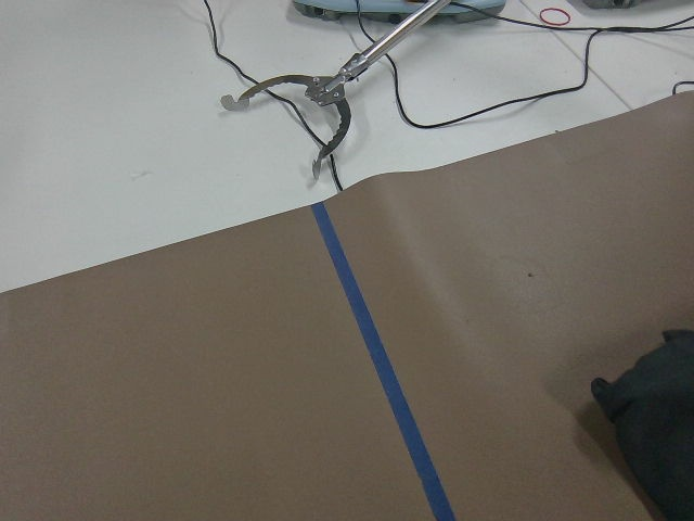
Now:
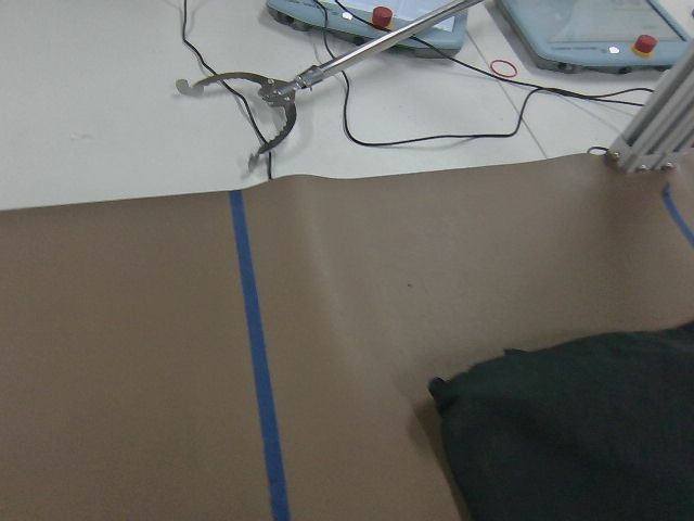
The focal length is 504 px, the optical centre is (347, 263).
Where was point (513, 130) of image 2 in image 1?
[582, 81]
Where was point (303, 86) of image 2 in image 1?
[349, 78]
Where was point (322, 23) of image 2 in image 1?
[354, 8]
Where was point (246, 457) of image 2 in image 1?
[404, 499]
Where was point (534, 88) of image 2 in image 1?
[592, 31]
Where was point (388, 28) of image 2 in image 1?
[423, 0]
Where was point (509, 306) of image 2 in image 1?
[649, 280]
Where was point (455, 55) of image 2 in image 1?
[500, 13]
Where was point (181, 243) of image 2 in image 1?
[277, 272]
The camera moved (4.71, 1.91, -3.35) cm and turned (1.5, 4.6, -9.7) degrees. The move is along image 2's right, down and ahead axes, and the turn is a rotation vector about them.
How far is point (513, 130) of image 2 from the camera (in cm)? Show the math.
In image 1: (582, 81)
Lens distortion: small
Corrected for the turn = (582, 81) rotated by (-1.5, -4.6, 9.7) degrees = (558, 139)
Shift in x = 558 − 513 = 45 px
Pixels from centre = 558 − 347 = 211 px
Depth = (focal length × move right − pixels from centre × move ahead) / shift = (504 × 4.71 − 211 × (-3.35)) / 45 = (2373.84 − (-706.85)) / 45 = 3080.69 / 45 = 68.5 cm
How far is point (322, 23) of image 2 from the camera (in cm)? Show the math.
In image 1: (354, 8)
Lens distortion: small
Corrected for the turn = (354, 8) rotated by (-1.5, -4.6, 9.7) degrees = (355, 26)
Shift in x = 355 − 322 = 33 px
Pixels from centre = 355 − 347 = 8 px
Depth = (focal length × move right − pixels from centre × move ahead) / shift = (504 × 4.71 − 8 × (-3.35)) / 33 = (2373.84 − (-26.8)) / 33 = 2400.64 / 33 = 72.7 cm
